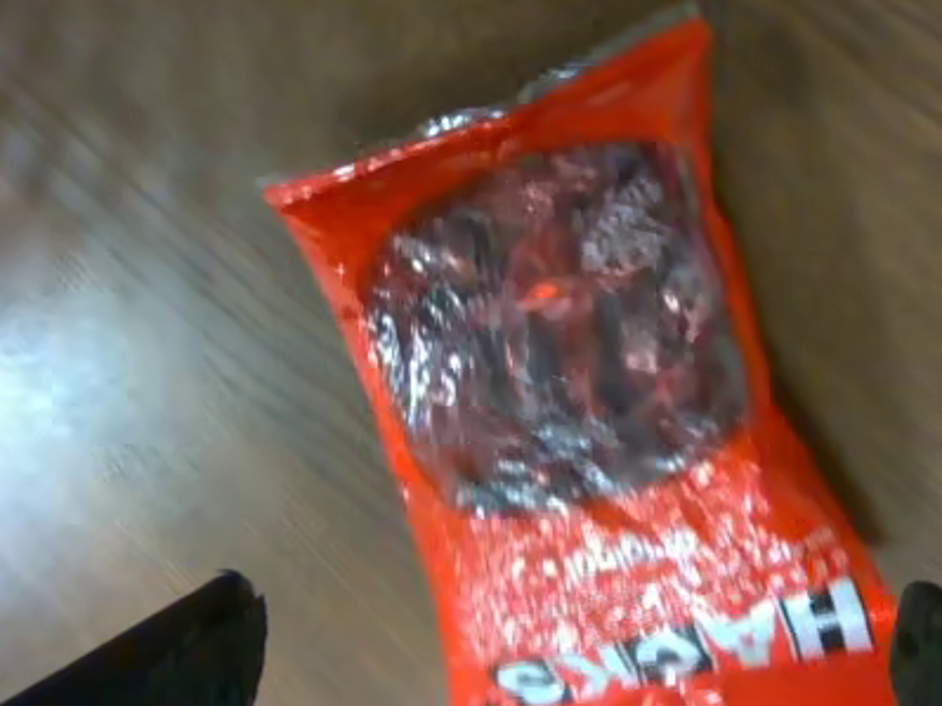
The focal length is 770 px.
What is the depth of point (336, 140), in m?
0.215
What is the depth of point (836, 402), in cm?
18.7
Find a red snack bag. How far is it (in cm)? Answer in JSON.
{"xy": [666, 610], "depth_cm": 17.3}
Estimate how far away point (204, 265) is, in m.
0.226
